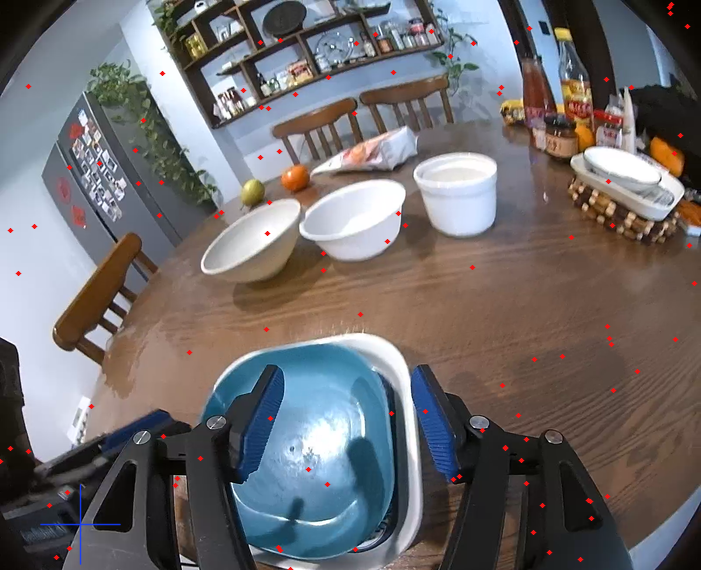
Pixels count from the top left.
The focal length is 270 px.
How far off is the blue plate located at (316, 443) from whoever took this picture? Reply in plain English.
The z-distance from the camera to the blue plate located at (316, 443) is 5.8 in.
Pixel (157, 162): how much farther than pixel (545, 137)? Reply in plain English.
Relative to the camera, pixel (157, 162) is deeper than pixel (545, 137) by 28.1 in.
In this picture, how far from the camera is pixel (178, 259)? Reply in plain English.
In camera coordinates, pixel (178, 259) has a depth of 21.4 in.
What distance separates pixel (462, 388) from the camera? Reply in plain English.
Relative to the camera, pixel (462, 388) sits at a depth of 5.8 in.
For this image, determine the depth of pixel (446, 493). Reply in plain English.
As far as I can tell, pixel (446, 493) is 4.2 in from the camera.
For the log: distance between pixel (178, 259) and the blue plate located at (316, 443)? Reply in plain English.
The distance of pixel (178, 259) from the blue plate located at (316, 443) is about 22.8 in.
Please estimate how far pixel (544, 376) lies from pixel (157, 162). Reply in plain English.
The distance from pixel (544, 376) to pixel (157, 162) is 62.8 in.
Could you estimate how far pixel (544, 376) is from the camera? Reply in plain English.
Pixel (544, 376) is at a depth of 5.1 in.
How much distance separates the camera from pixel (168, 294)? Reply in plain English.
The z-distance from the camera to pixel (168, 294) is 16.7 in.
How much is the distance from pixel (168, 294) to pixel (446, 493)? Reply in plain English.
The actual distance between pixel (168, 294) and pixel (446, 493) is close to 20.1 in.
